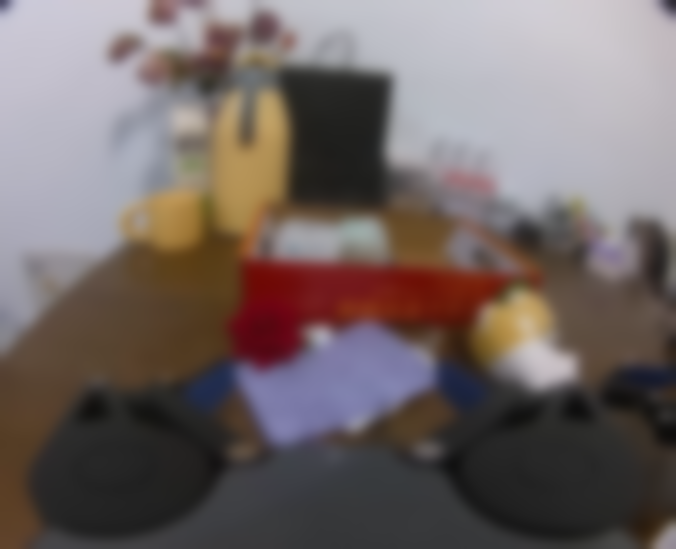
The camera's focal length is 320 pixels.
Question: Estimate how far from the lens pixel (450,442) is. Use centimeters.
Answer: Approx. 6.1cm

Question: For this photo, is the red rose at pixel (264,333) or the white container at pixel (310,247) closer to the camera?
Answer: The red rose

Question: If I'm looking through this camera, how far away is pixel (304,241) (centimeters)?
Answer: Approx. 30.3cm

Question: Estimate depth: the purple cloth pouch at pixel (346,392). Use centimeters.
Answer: Approx. 21.1cm

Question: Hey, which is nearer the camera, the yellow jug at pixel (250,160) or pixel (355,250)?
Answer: Pixel (355,250)

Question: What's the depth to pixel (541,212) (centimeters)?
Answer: Approx. 79.2cm

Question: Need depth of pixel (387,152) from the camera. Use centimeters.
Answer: Approx. 70.9cm

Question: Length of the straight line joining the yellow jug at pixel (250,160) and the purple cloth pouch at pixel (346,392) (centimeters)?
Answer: Approx. 39.2cm

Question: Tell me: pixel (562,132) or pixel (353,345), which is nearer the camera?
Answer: Pixel (353,345)

